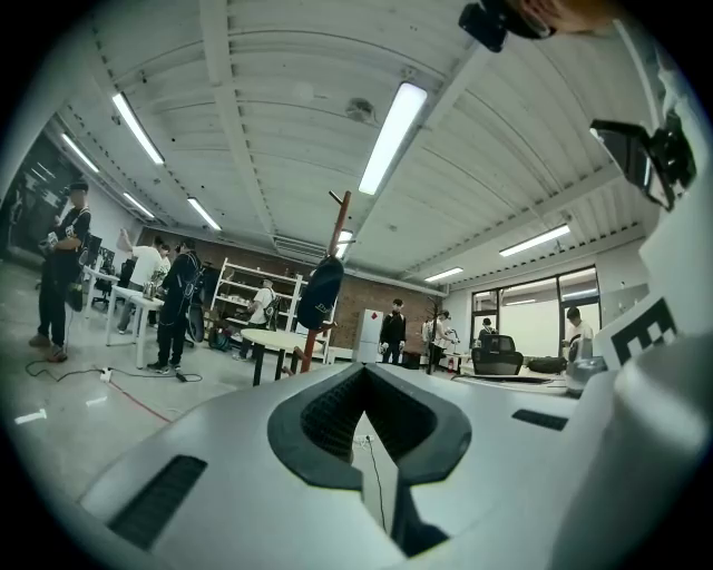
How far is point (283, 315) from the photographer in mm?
3810

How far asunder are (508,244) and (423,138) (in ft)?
8.700

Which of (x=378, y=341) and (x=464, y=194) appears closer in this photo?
(x=464, y=194)

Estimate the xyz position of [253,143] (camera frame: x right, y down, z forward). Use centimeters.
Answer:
(-129.9, -176.6, 150.9)

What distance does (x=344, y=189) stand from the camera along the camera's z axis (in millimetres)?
2233

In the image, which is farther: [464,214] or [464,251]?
[464,251]

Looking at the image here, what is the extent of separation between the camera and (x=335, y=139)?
1475 mm

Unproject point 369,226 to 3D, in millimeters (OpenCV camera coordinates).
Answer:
(210, -1082, 3010)

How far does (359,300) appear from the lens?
4680 millimetres

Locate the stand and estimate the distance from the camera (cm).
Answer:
(339, 223), 73.0 cm

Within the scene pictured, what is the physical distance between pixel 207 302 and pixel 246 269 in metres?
1.418

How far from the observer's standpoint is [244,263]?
4055mm

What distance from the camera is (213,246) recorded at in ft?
12.773

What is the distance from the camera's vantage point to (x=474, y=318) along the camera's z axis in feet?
14.833

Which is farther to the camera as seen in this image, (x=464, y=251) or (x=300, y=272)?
(x=300, y=272)

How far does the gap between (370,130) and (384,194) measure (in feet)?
2.662

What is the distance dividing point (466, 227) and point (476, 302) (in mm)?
3167

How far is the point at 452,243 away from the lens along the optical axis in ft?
9.739
